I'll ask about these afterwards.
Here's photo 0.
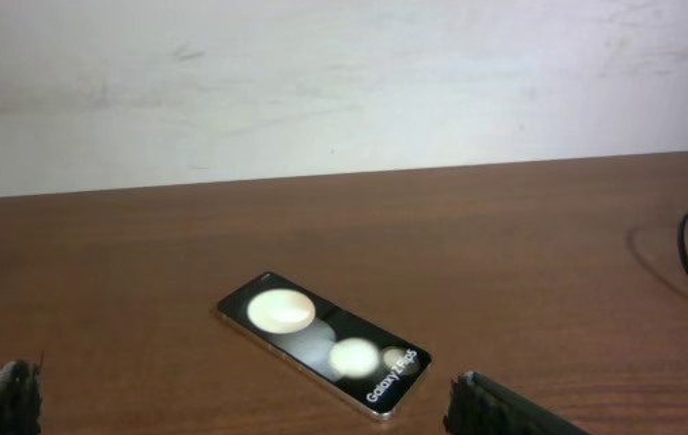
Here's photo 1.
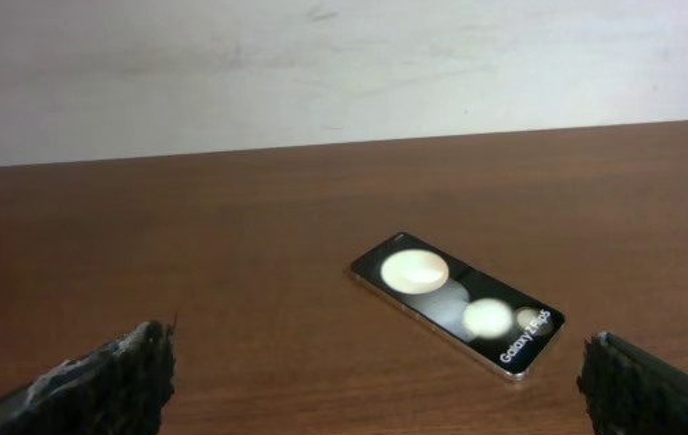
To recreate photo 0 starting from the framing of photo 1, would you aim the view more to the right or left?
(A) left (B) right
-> (B)
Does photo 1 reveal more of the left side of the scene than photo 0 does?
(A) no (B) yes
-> (B)
